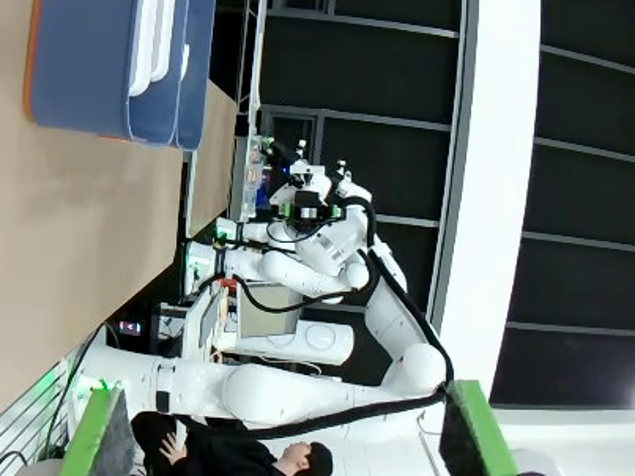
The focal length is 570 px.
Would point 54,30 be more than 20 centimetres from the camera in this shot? yes
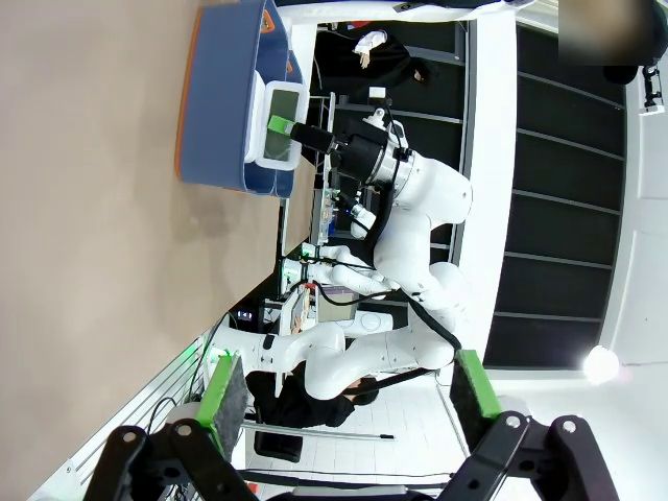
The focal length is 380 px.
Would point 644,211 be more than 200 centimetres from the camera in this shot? yes
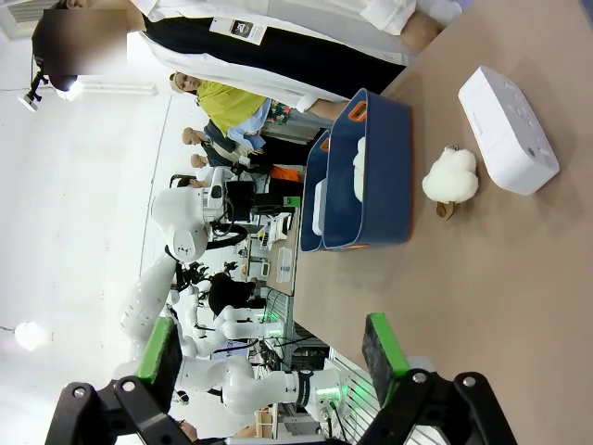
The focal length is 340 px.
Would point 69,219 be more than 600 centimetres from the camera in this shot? no
